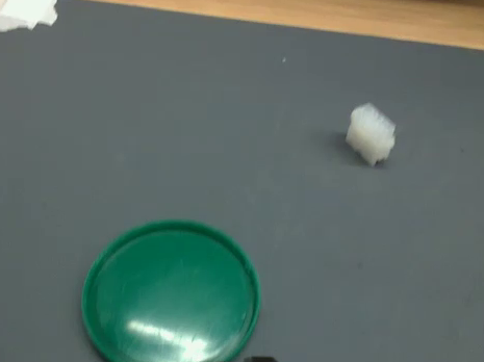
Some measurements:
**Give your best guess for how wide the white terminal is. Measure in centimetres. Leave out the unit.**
3.2

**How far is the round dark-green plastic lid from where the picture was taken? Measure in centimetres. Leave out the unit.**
31.8

